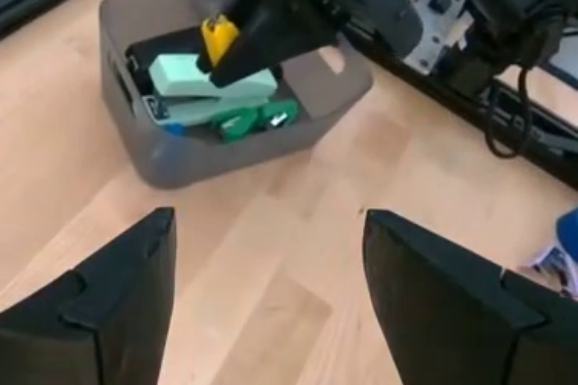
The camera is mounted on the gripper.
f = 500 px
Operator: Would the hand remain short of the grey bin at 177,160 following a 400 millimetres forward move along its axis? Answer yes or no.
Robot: No.
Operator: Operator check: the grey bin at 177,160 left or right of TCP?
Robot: Left.
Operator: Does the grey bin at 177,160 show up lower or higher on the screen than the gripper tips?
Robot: Higher.
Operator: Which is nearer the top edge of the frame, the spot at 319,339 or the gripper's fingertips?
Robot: The gripper's fingertips.
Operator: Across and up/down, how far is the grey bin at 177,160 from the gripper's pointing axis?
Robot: 41 millimetres left, 79 millimetres down.
